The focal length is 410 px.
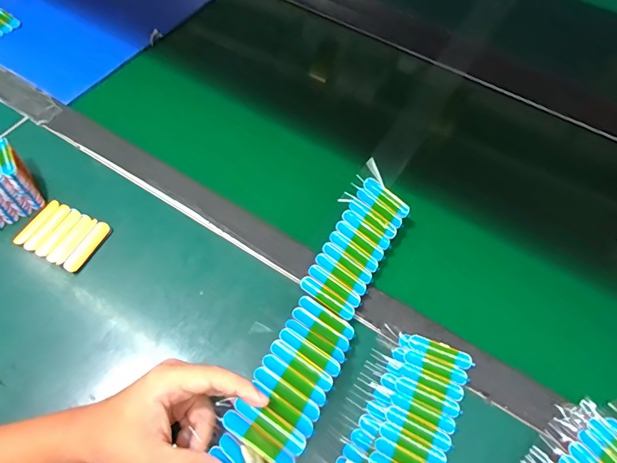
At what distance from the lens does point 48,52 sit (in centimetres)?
69.2

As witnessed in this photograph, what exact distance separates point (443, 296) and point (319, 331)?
18.21 inches

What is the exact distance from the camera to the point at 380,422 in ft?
1.26

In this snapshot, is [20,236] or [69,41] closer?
[20,236]

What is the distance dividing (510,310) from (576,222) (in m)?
0.19

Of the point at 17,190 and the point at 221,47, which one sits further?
the point at 221,47

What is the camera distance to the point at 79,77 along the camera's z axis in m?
0.73

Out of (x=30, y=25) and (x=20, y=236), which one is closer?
(x=20, y=236)

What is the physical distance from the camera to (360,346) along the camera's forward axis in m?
0.42

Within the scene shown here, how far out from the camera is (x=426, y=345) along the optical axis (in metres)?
0.42

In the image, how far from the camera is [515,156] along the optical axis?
766mm

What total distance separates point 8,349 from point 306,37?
0.73m

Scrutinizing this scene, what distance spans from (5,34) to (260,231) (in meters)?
0.53

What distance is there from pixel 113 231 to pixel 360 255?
0.28 m

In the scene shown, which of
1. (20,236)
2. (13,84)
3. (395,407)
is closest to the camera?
(395,407)

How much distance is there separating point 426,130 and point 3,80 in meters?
0.70

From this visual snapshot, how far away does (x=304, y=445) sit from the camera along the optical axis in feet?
1.02

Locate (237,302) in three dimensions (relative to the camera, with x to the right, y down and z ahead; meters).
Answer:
(-0.075, 0.075, 0.431)

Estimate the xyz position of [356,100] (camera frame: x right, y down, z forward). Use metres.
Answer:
(0.107, -0.291, 0.914)

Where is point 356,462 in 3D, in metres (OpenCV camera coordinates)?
(0.043, 0.206, 0.366)

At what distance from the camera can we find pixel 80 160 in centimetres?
51.1

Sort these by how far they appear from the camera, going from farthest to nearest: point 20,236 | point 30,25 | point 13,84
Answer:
point 30,25, point 13,84, point 20,236

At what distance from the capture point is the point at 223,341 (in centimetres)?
41.3
